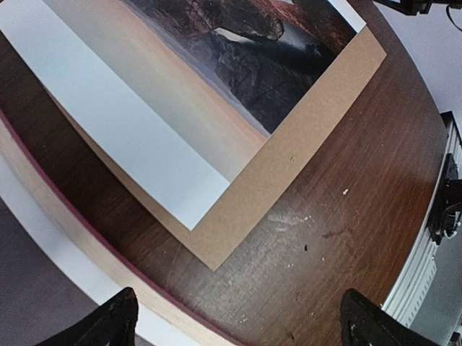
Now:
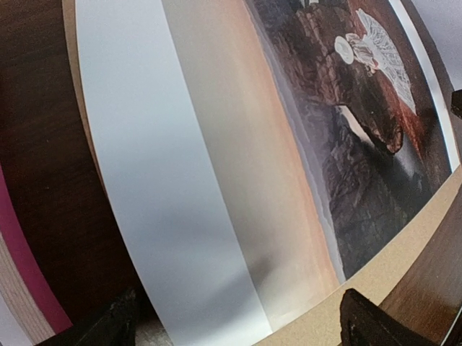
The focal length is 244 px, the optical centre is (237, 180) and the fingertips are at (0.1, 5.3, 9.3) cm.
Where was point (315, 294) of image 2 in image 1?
[248, 149]
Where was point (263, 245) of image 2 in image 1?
[194, 129]
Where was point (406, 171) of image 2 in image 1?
[296, 47]
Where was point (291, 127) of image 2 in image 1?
[183, 59]
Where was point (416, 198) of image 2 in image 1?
[317, 62]
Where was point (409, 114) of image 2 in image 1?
[285, 6]
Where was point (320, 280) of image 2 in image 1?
[248, 139]
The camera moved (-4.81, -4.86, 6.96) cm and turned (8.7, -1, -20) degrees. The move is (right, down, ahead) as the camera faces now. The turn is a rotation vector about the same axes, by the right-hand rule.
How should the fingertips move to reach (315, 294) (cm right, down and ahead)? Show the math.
Match in image 1: (248, 149)
Lens distortion: too large to triangulate
Estimated depth: about 12.3 cm
Right of the camera: about 4.4 cm
Down from the camera: about 6.5 cm
From the fingertips = (right, down, depth) - fingertips = (4.4, 6.5, 12.3) - (0.1, 5.3, 9.3) = (4.3, 1.2, 3.0) cm
Between the fingers? no
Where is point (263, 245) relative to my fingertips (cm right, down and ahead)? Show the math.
Match in image 1: (194, 129)
Lens distortion: small
With the camera's turn undone = (194, 129) rotated by (-8.7, 1, 20) degrees = (212, 156)
Parallax in y = 156 - 245 = -89 px
Pixels from centre = 156 - 180 = -24 px
Depth = (focal length * move down - pixels from centre * move ahead) / parallax = (244 * (-4.86) - (-24) * 6.96) / (-89) = (-1185.84 - (-167.04)) / (-89) = -1018.8 / (-89) = 11.4 cm
Right of the camera = (x - centre x) * depth / focal length = (263 - 237) * 11.4 / 244 = 1.2 cm
Down from the camera = (y - centre y) * depth / focal length = (245 - 180) * 11.4 / 244 = 3.0 cm
From the fingertips = (right, down, depth) - fingertips = (1.2, 3.0, 11.4) - (0.1, 5.3, 9.3) = (1.1, -2.3, 2.1) cm
Between the fingers? no
